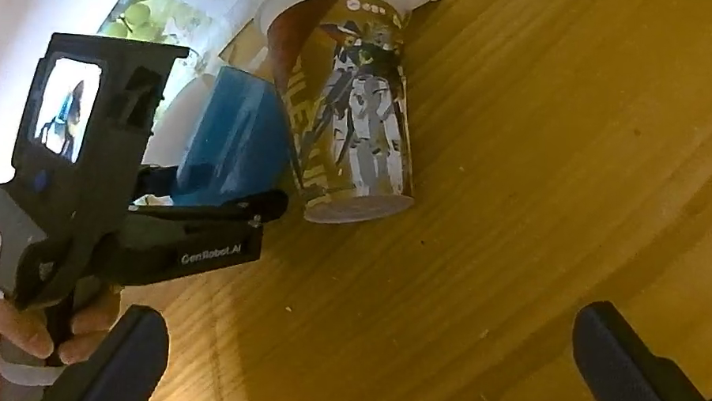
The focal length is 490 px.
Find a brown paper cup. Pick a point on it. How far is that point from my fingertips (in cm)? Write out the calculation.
Where the fingertips would meet: at (376, 301), depth ≈ 12.9 cm
Brown paper cup: at (332, 27), depth ≈ 23.0 cm
Forward = object depth - fingertip depth = 23.0 - 12.9 = 10.1 cm
Right of the fingertips ≈ -2.1 cm
Down from the fingertips ≈ -10.4 cm
Distance = sqrt(forward^2 + right^2 + down^2) = sqrt(10.1^2 + (-2.1)^2 + (-10.4)^2) = 14.6 cm
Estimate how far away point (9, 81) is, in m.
0.377
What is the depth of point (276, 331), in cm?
28.4
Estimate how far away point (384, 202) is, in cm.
23.1
